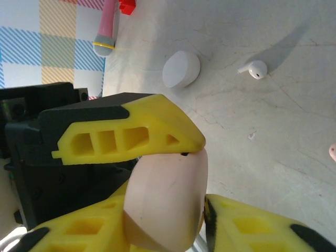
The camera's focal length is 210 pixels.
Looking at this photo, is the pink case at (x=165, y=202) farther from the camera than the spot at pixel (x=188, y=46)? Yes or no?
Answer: No.
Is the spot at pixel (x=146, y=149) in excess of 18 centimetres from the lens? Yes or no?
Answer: No.
